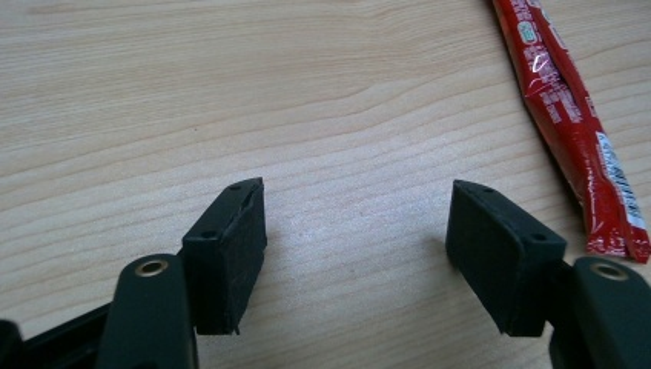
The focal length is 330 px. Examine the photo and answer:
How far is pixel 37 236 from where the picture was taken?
111 mm

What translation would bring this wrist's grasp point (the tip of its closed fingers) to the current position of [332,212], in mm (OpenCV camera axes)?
(-7, 2, 4)

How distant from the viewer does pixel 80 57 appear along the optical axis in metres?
0.153

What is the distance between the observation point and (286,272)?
0.107 m

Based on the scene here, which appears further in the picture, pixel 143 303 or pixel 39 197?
pixel 39 197

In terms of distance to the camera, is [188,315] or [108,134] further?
[108,134]

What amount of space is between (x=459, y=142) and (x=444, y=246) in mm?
45

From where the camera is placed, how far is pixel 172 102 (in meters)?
0.141

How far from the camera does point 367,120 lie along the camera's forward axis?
5.38 inches

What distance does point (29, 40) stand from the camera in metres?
0.159

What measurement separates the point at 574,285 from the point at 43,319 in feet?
0.450

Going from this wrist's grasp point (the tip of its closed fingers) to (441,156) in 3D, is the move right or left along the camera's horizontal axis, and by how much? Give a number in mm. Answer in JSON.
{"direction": "right", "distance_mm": 35}

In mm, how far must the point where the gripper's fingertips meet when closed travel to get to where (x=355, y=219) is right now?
5

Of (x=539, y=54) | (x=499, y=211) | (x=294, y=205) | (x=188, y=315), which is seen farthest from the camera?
(x=539, y=54)

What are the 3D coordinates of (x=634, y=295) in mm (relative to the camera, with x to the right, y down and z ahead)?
(52, 19, 56)

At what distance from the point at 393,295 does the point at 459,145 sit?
0.215 feet

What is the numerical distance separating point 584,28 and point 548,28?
37 millimetres

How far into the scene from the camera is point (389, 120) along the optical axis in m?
0.137

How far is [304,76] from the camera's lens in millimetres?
149

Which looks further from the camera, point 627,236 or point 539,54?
point 539,54

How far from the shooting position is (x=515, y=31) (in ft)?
0.504

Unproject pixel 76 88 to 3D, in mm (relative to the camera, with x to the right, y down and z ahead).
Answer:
(-109, -42, 144)

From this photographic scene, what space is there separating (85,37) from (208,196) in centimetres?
11.4

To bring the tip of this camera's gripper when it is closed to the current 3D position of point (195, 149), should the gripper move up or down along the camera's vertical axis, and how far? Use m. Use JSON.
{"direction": "up", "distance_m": 0.021}

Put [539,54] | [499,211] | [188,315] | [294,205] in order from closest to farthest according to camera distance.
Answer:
[188,315], [499,211], [294,205], [539,54]

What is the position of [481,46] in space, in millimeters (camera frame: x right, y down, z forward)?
(75, -67, 160)

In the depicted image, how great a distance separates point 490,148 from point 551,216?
0.107 feet
